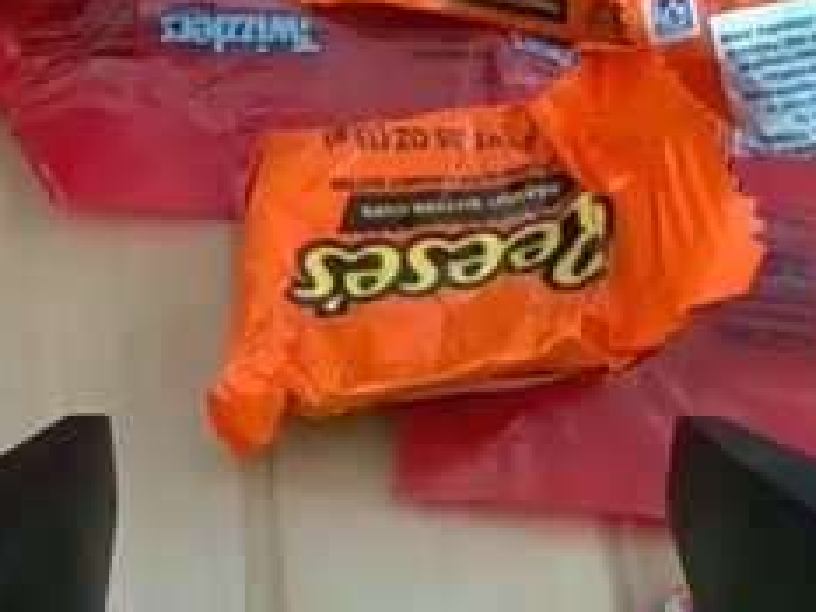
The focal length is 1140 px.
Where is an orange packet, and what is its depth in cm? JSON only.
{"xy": [474, 278], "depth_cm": 15.1}
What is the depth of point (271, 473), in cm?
15.3
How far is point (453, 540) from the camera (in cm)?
14.9
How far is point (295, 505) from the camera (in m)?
0.15
